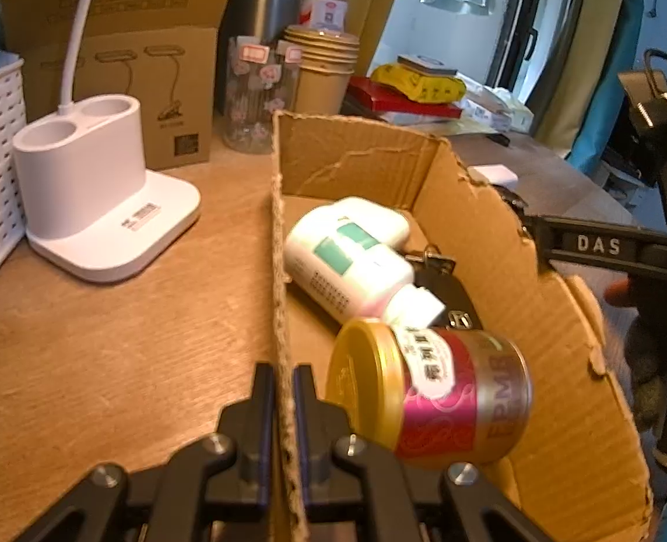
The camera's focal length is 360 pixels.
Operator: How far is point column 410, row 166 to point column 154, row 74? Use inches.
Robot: 7.8 in
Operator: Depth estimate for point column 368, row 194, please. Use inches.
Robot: 10.4 in
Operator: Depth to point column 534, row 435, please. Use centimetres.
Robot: 13.5 cm
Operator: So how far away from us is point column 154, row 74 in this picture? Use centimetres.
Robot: 20.6 cm
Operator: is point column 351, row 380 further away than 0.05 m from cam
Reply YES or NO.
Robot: YES
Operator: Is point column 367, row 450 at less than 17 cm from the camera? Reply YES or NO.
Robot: YES
